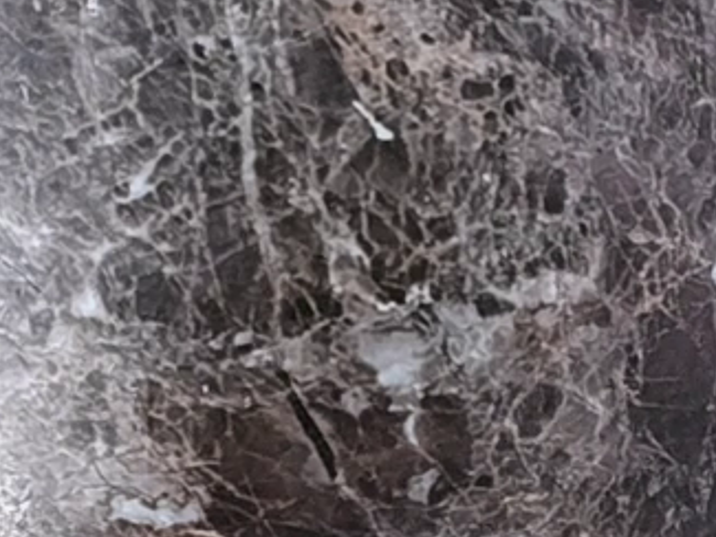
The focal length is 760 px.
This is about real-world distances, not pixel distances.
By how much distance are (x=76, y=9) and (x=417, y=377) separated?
0.274 ft

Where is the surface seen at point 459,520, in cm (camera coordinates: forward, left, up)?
(13.3, -1.8, -4.7)

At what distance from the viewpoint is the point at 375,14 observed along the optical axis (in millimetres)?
119

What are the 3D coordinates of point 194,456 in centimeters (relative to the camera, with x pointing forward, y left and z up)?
(12.3, 2.8, -3.2)

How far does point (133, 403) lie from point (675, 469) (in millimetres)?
105

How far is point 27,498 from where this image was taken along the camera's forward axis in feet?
0.39

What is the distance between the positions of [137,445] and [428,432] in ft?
0.16

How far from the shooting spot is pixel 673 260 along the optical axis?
0.441 ft

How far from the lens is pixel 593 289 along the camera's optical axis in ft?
0.43

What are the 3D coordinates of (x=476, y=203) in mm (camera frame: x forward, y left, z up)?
(126, -20, 11)

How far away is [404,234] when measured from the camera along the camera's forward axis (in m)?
0.12

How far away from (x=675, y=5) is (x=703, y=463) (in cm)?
9.2

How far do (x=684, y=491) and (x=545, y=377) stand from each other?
44 millimetres

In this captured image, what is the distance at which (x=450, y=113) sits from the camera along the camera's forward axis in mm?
123

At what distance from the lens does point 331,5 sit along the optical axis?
118mm

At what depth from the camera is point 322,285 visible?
0.405 feet

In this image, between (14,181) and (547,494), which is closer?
(14,181)

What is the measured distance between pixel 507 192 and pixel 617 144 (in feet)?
0.08

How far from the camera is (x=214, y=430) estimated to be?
0.12 metres
